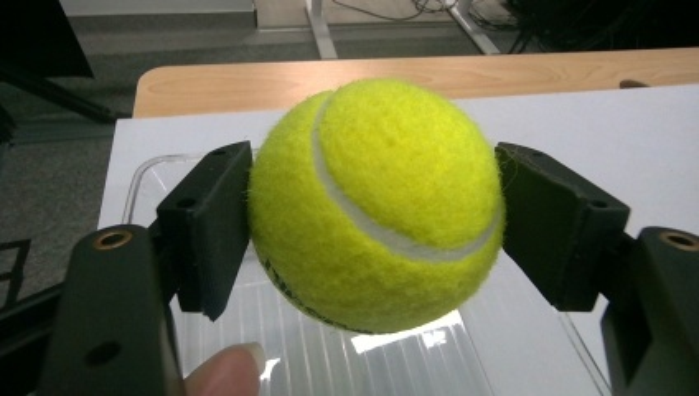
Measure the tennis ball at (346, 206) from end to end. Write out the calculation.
Real size ≈ 5.5 cm
Edge pixels: (249, 206), (503, 206)
Size in the image = 503 - 249 = 254 px
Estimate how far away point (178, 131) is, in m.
0.271
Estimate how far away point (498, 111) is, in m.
0.334
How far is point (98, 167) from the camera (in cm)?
104.7
